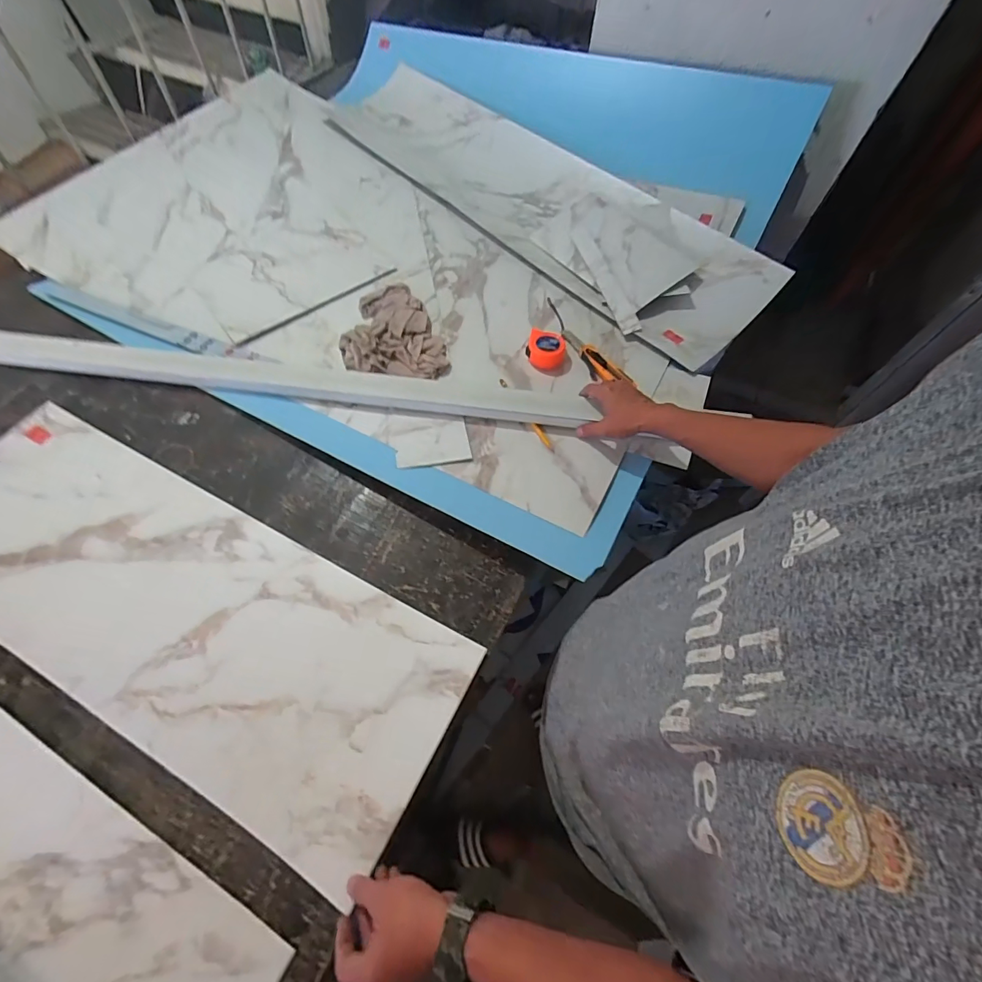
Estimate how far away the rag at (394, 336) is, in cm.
84.2
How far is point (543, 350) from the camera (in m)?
0.805
